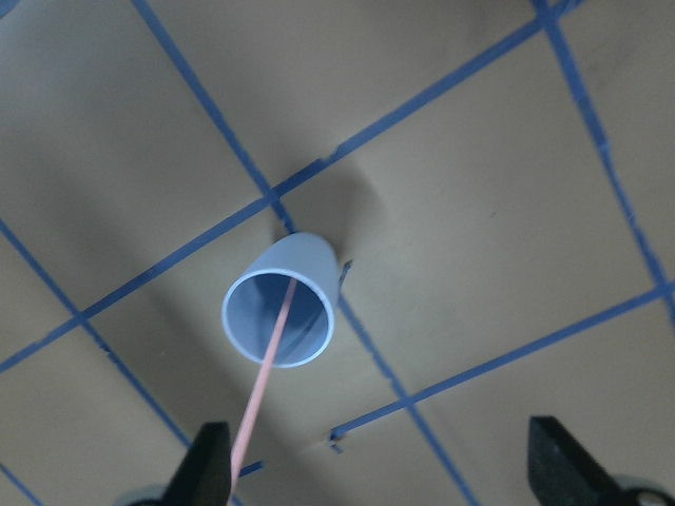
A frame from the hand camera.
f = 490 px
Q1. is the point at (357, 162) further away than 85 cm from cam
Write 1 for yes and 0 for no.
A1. 0

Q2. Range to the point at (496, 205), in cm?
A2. About 40.6 cm from the camera.

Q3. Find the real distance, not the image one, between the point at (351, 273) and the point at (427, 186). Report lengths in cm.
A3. About 10.2 cm, straight-line.

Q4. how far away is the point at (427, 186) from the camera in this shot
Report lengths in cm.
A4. It's about 40.6 cm away.

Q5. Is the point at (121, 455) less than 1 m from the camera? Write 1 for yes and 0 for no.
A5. 1

